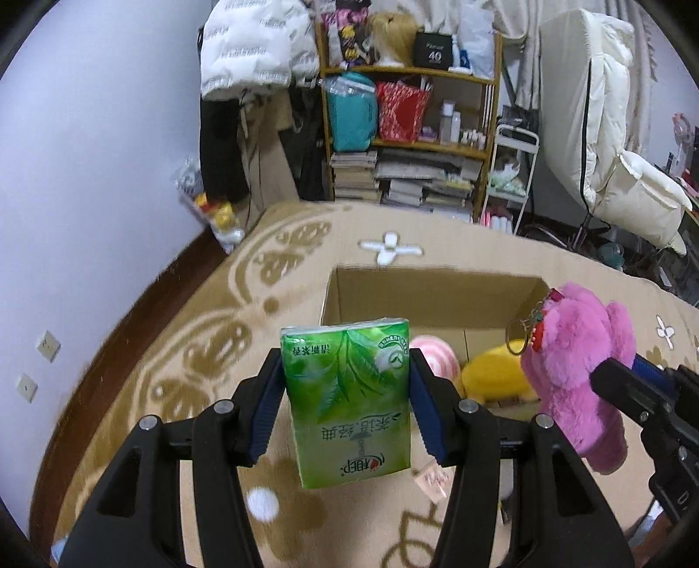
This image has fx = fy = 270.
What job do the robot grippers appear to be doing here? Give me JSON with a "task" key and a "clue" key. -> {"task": "probably moving items into or out of an open box", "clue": "one gripper holds a package by the box, which already has a few things inside"}
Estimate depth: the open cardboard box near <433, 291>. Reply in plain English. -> As far as I can tell, the open cardboard box near <433, 291> is 28.2 centimetres from the camera.
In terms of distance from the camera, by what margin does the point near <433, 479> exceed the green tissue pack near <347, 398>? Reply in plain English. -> The front-to-back separation from the green tissue pack near <347, 398> back to the point near <433, 479> is 11.8 centimetres.
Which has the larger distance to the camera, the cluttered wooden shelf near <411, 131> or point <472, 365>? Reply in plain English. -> Of the cluttered wooden shelf near <411, 131> and point <472, 365>, the more distant from the viewpoint is the cluttered wooden shelf near <411, 131>.
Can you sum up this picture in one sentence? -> A black gripper holds a green package in front of an open cardboard box with a few items in it, while another gripper at the right is by a fluffy pink plush, in a room with a cluttered shelf behind.
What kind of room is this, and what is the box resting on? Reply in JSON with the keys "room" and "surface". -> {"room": "a lived-in room, probably a bedroom", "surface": "a beige and brown patterned cloth, like a bedspread"}
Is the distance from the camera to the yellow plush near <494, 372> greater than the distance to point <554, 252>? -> no
